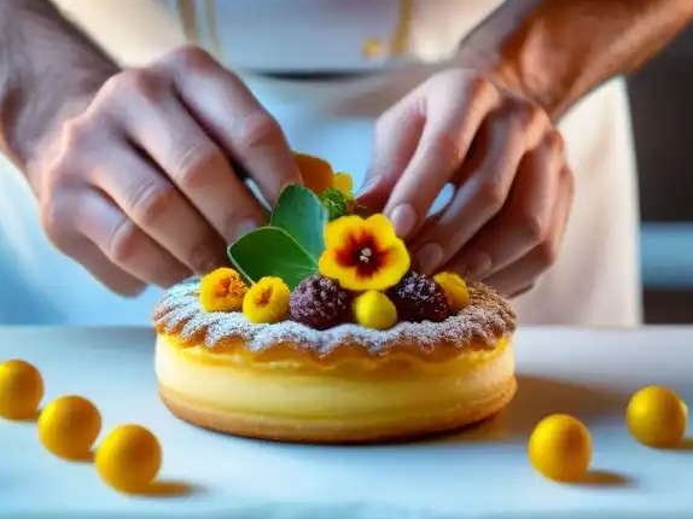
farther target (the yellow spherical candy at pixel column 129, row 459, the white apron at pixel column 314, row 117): The white apron
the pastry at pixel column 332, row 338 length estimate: 0.138 m
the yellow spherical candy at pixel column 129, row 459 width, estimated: 0.024 m
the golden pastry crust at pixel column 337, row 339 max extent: 0.137 m
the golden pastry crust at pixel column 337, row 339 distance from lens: 0.933 m
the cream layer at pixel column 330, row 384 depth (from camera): 0.931 m
